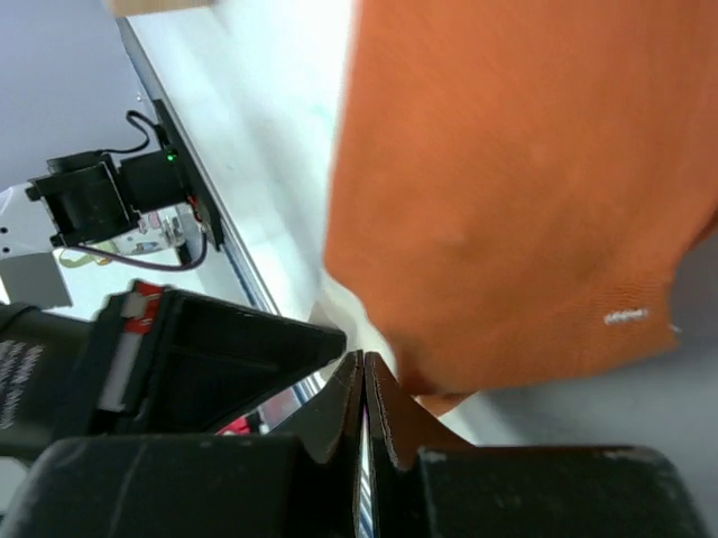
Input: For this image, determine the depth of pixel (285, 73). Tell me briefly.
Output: Roughly 7.2in.
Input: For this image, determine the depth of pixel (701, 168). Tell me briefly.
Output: Roughly 2.4in.
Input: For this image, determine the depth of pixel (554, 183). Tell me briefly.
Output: Roughly 3.2in.
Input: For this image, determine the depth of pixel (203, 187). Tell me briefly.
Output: Roughly 18.4in.
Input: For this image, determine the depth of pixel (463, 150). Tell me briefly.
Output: Roughly 3.9in.
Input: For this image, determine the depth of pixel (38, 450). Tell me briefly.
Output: Roughly 6.4in.
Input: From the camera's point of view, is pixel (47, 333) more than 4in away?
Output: yes
